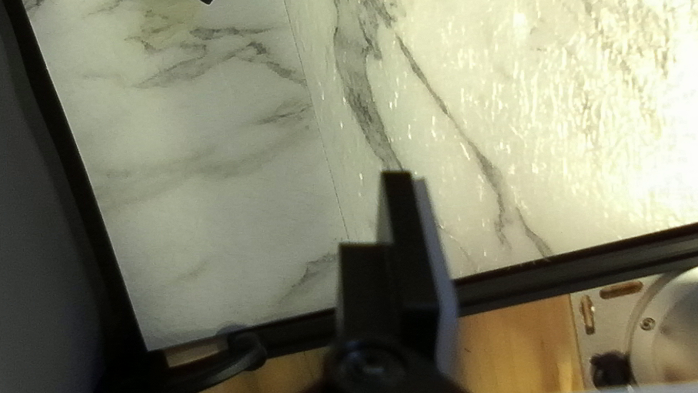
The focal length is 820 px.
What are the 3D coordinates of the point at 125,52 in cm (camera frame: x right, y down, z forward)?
(-13.9, -9.0, 52.2)

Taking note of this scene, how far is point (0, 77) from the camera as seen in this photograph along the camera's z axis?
499mm

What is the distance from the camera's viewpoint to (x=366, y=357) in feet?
0.354

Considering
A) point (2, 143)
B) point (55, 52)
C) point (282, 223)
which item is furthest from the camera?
point (282, 223)

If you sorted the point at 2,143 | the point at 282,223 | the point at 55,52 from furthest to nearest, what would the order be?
1. the point at 282,223
2. the point at 55,52
3. the point at 2,143

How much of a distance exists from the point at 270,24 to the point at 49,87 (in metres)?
0.145

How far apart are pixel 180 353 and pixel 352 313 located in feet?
1.601

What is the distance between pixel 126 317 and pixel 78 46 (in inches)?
7.34

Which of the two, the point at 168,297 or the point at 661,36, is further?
the point at 168,297

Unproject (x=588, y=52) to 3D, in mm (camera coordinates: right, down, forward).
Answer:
(147, -88, 529)

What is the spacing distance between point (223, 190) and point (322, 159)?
68 mm

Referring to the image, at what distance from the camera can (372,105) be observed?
53.6cm

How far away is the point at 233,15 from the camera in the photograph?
0.516 m

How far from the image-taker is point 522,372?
0.600 metres

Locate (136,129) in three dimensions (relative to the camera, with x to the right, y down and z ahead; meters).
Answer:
(-0.136, -0.042, 0.537)

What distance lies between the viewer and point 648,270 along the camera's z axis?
58.3 centimetres

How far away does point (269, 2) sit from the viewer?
0.515m

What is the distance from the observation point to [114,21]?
515mm

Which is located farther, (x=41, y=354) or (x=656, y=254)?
(x=656, y=254)

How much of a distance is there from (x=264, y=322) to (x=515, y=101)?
0.224 metres

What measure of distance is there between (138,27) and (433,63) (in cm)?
18.4

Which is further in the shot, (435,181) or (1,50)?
(435,181)

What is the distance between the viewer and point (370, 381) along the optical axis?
0.341 ft
